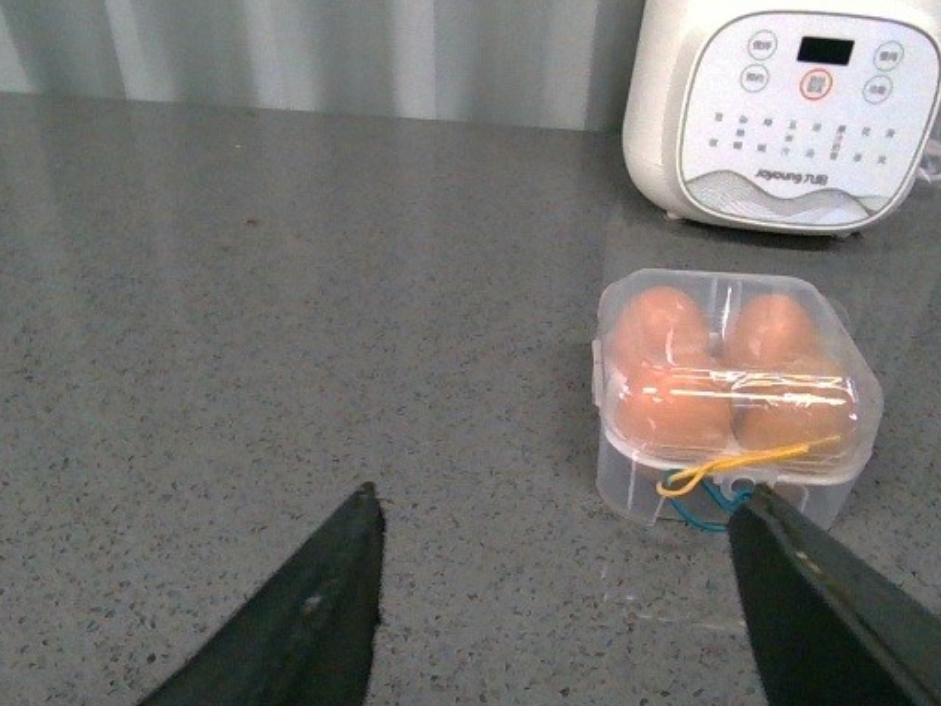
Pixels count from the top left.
1. Move the end effector until it points at the white Joyoung appliance — how far in each direction, sideways and vertical? Use inches.
Slide 7.2 inches right and 0.7 inches up.
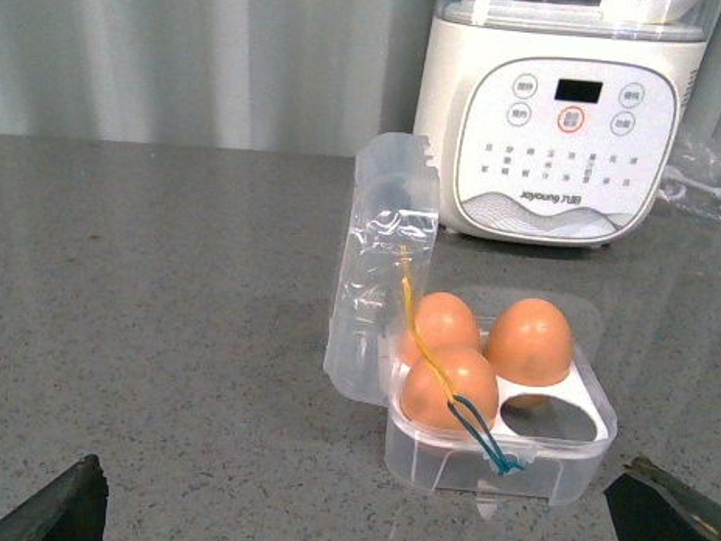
2. Move the end effector until it points at the white Joyoung appliance — how far in each direction, sideways and vertical? Use inches.
Slide 7.0 inches right and 0.9 inches up.
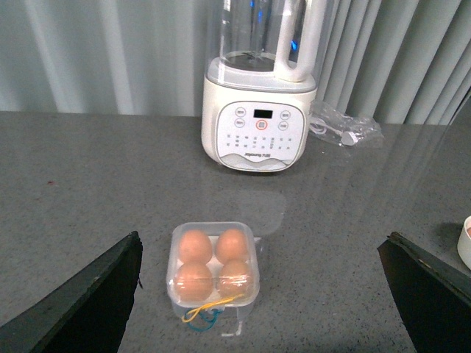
3. Move the end effector until it points at the egg @ [195, 248] — how far in each direction, sideways and vertical? Use inches.
Slide 2.2 inches left and 6.8 inches down.
